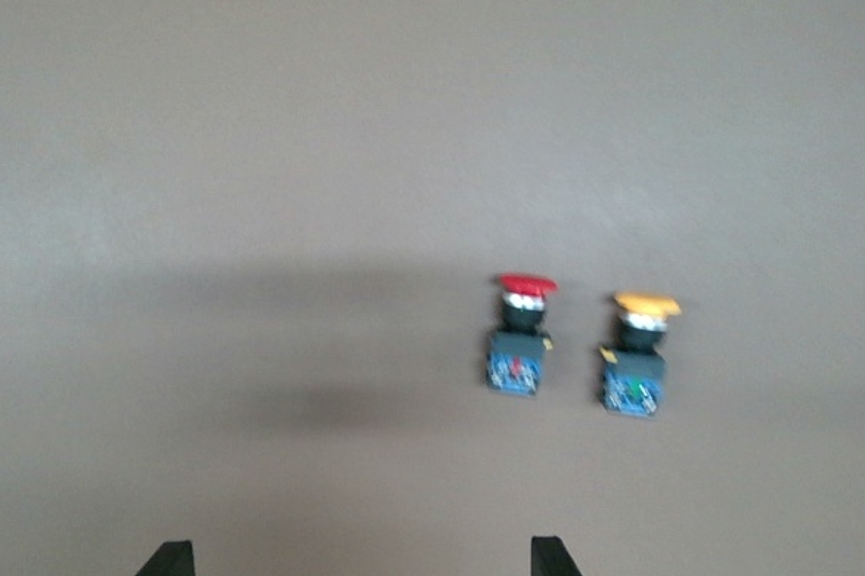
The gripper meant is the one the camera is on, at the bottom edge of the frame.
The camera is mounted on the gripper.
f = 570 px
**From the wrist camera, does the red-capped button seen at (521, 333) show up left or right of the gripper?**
right

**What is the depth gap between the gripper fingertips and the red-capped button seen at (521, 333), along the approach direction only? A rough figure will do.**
~0.22 metres

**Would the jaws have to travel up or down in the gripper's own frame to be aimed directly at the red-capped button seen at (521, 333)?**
up

